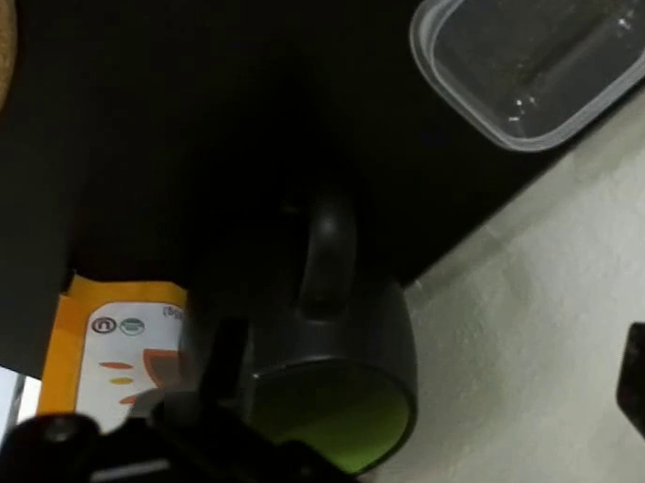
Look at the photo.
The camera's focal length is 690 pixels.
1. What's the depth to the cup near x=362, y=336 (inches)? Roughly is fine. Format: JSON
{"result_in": 11}
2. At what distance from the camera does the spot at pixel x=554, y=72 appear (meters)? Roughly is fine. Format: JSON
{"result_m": 0.32}
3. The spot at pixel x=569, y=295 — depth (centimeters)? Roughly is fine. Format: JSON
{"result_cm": 35}
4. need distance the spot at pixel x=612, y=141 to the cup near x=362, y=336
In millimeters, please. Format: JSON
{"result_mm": 169}
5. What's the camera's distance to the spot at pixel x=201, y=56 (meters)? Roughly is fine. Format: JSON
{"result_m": 0.29}
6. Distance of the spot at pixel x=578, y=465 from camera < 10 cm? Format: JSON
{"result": false}
